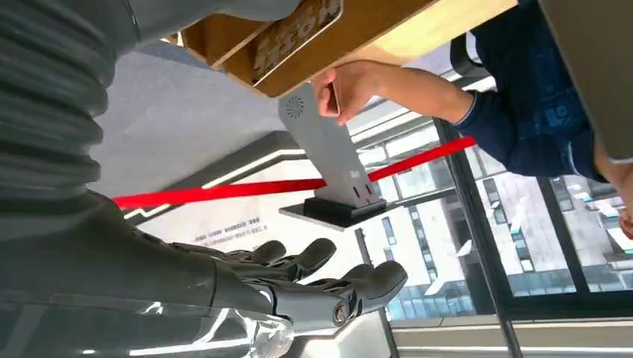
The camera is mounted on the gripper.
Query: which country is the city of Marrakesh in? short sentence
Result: Marrakesh is in Morocco.
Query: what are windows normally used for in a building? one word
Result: Daylight
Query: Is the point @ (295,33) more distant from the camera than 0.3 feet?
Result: Yep.
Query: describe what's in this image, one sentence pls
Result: A tilted indoor view shows a dark robotic hand in the foreground, a person's arm reaching in from the upper right, a red strap running across the middle, and large windows behind.
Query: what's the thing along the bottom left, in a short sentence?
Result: It's a robotic hand with dark jointed fingers.
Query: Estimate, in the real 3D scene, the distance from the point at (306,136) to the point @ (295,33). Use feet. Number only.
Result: 3.9
